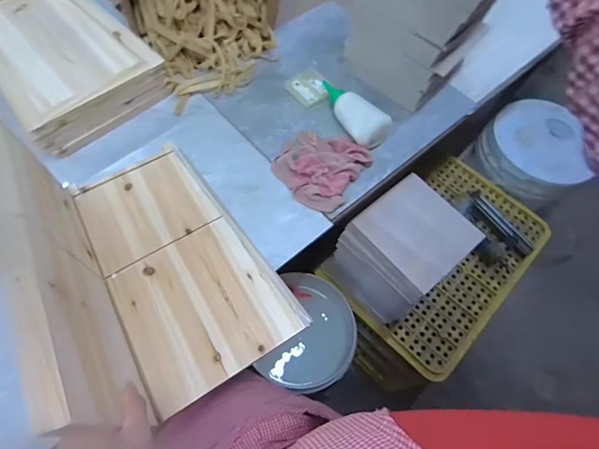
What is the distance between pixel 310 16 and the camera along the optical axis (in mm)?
785

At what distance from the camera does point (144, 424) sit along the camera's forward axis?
0.35 meters

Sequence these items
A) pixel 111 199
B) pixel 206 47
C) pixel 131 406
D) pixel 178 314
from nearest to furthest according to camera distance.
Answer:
1. pixel 131 406
2. pixel 178 314
3. pixel 111 199
4. pixel 206 47

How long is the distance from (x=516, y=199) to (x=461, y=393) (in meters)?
0.61

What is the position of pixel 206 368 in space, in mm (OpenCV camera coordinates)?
(-119, 181, 475)

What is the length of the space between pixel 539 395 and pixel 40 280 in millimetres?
1370

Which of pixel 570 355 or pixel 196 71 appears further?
pixel 570 355

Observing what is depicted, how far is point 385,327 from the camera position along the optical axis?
951 millimetres

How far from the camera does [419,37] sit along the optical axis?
2.083 ft

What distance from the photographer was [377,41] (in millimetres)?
690

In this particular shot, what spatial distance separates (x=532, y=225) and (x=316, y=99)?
0.79 m

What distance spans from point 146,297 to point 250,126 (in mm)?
347

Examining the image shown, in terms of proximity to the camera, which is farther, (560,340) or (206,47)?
(560,340)

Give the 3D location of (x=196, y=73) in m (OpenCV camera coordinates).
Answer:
(-0.198, -0.288, 0.716)

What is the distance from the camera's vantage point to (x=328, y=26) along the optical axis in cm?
79.3

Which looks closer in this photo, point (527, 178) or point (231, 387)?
point (231, 387)

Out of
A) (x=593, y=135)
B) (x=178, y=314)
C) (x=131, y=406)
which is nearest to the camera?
(x=593, y=135)

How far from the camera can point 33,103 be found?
22.45 inches

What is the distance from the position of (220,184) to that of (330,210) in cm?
18.3

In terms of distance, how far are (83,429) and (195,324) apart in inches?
8.90

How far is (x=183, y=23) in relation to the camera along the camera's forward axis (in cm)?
69.8

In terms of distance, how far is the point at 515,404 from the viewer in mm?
1220

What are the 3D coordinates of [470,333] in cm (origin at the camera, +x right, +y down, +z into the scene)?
(41.1, 26.6, 98.1)
